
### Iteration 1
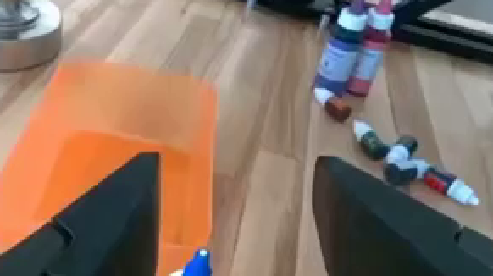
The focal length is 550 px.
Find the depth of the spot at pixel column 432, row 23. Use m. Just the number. 0.845
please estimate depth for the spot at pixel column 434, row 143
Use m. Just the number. 0.608
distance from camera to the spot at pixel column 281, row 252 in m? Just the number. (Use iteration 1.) 0.442
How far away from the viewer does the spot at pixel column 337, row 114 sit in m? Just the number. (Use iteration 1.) 0.598

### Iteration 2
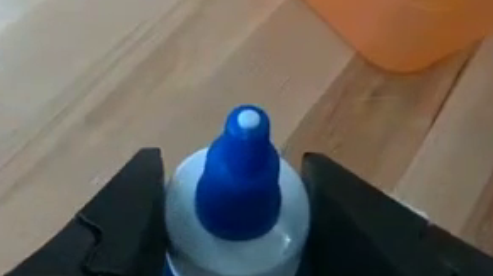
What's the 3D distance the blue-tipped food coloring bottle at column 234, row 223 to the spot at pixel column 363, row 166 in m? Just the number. 0.151
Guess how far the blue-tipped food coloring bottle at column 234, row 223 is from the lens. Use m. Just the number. 0.089
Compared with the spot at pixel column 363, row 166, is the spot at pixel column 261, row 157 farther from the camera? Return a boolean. false
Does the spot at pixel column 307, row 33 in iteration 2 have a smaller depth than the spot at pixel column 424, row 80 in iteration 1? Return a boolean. true
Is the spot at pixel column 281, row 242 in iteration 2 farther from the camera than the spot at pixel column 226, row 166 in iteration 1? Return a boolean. false

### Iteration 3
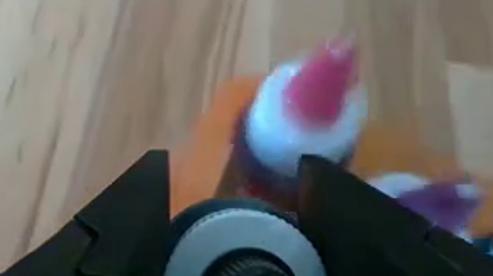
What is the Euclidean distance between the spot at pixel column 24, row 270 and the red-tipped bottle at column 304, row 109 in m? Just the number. 0.084
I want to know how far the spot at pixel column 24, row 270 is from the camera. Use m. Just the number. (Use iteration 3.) 0.061
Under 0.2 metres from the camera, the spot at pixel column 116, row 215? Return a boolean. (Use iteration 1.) true
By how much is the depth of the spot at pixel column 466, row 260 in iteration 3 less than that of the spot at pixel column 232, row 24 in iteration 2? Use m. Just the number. 0.213
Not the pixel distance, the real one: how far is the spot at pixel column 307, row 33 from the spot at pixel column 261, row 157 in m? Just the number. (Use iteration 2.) 0.206
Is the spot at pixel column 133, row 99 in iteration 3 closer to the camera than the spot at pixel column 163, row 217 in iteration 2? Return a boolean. false
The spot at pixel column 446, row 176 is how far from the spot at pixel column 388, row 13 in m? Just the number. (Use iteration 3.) 0.094
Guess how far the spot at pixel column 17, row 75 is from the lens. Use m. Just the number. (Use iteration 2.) 0.246
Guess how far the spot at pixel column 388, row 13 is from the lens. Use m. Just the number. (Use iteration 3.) 0.297
